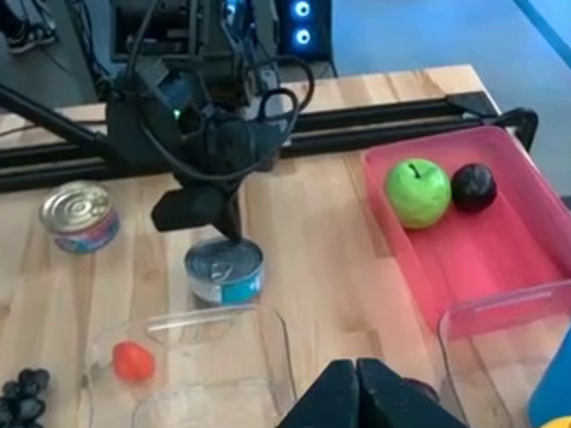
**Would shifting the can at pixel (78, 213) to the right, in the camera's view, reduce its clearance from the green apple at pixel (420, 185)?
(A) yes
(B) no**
A

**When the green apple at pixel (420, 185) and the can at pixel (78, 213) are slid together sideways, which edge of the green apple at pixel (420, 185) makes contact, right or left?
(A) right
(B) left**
B

